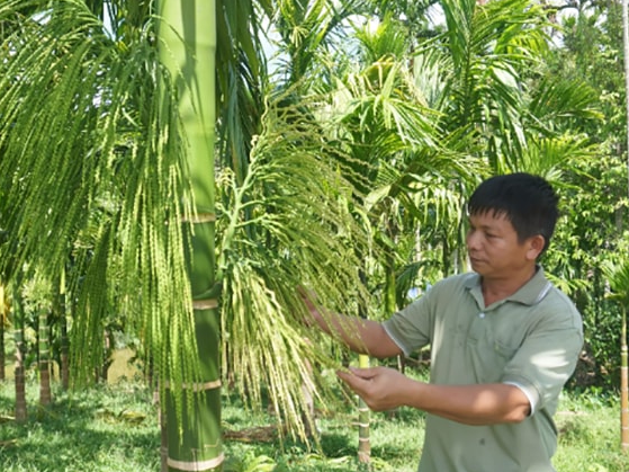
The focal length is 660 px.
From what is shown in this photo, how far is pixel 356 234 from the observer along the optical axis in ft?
5.09

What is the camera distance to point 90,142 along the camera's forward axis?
4.11ft

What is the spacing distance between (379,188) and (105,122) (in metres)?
3.79

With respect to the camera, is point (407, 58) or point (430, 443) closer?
point (430, 443)

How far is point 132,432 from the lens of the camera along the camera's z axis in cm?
821

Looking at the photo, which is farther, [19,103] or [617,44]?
[617,44]

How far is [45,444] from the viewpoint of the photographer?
7133 millimetres

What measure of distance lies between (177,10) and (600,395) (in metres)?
12.6

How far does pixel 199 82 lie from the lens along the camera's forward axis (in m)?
1.37

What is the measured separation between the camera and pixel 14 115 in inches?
52.7

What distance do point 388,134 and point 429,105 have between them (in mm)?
1449

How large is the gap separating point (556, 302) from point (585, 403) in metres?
10.9

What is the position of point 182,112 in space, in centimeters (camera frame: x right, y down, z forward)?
(-27, -25, 134)

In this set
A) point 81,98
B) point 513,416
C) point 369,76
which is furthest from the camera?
point 369,76

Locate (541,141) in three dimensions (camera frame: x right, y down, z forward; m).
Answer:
(2.14, -0.89, 6.21)

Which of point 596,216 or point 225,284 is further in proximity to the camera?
point 596,216

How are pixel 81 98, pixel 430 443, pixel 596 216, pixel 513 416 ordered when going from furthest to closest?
1. pixel 596 216
2. pixel 430 443
3. pixel 513 416
4. pixel 81 98

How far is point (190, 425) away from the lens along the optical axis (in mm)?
1378

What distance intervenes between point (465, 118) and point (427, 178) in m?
0.99

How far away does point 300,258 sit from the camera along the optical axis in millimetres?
1486

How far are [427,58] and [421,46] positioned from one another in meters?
0.13

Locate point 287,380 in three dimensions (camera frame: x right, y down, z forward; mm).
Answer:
(-56, 300, 1363)

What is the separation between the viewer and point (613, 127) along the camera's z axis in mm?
12891
